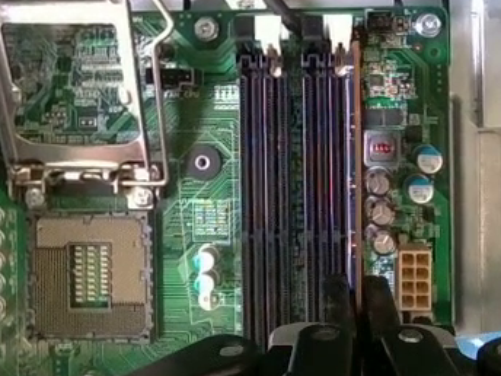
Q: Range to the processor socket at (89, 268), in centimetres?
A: Roughly 18.9 cm
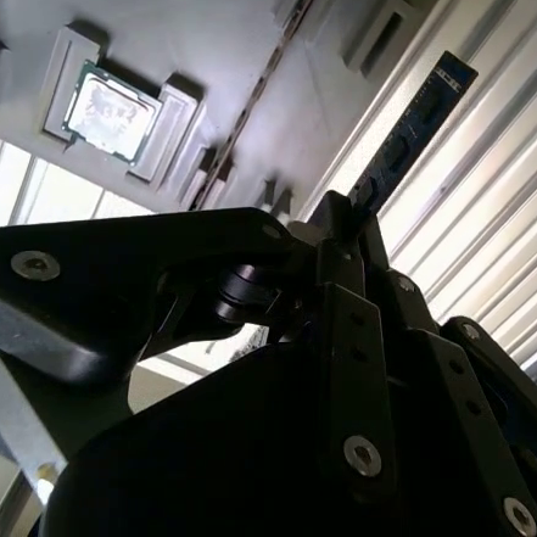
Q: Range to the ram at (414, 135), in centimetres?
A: Roughly 12.6 cm
